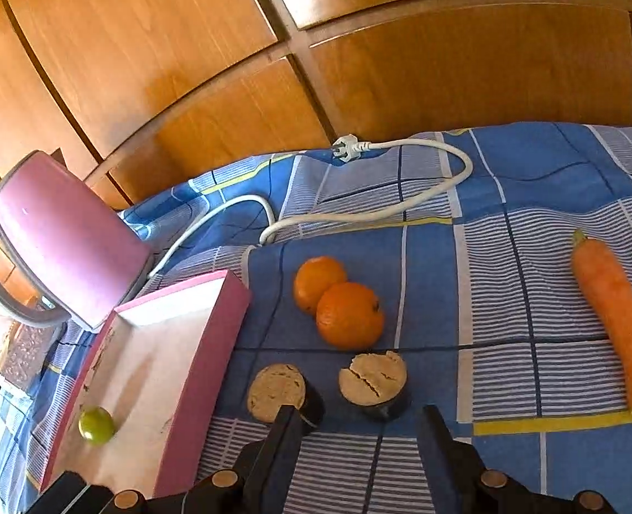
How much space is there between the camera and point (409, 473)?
4.95 inches

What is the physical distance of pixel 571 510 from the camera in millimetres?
47

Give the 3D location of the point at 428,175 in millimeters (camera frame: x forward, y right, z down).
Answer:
(277, 94, -73)

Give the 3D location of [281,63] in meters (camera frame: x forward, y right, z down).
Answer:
(0.348, -0.046, -0.226)

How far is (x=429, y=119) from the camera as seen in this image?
35.3cm

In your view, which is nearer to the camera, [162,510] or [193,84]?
[162,510]

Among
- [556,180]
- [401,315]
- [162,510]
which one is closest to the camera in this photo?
[162,510]

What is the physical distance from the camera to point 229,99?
15.40 inches

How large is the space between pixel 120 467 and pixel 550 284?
12.81 inches

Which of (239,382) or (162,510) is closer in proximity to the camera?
(162,510)

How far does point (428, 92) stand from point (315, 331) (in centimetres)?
28.7

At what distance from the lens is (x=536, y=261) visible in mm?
178

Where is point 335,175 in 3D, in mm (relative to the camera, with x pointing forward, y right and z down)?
(361, 19, -89)

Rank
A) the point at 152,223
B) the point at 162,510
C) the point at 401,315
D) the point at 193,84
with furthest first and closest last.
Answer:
1. the point at 152,223
2. the point at 193,84
3. the point at 401,315
4. the point at 162,510

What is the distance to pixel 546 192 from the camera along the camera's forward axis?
21.5 centimetres

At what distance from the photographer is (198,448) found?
0.558ft

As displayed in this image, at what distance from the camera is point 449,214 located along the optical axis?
0.240 metres

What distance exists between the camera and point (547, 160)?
0.240 meters

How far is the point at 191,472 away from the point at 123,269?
0.959 ft

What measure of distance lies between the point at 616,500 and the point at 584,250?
0.133 meters

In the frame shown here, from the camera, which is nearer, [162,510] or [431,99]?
[162,510]

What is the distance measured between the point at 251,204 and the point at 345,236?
177mm

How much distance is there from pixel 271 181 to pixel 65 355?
40.6 cm
